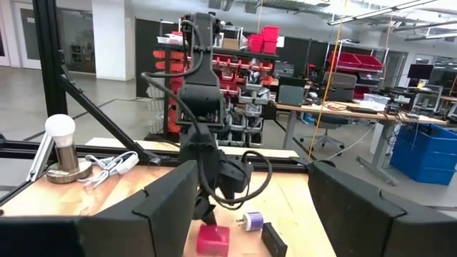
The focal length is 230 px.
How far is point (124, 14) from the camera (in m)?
4.688
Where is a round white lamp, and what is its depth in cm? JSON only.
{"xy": [72, 168], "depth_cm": 56.1}
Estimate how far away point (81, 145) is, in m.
0.695
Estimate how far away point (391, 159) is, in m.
3.066
